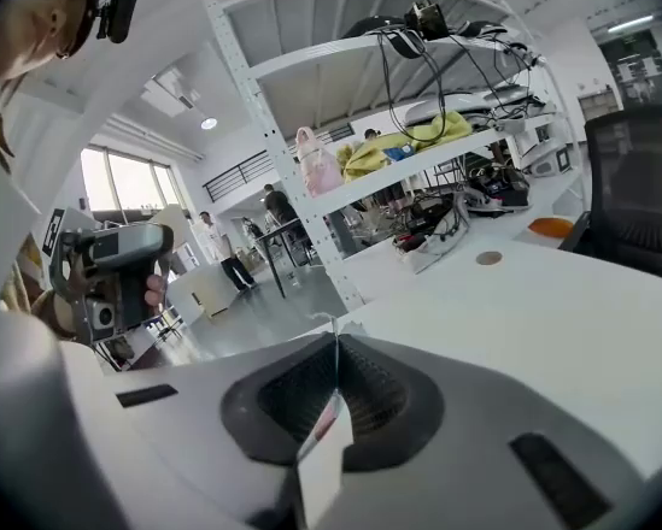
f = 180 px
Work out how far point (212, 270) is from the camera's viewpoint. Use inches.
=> 109.8
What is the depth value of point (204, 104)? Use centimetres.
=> 336.0
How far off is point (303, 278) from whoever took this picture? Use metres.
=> 2.405
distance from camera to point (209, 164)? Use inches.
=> 213.1
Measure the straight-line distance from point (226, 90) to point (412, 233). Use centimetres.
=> 616.3
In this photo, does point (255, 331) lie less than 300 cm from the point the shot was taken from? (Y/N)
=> Y
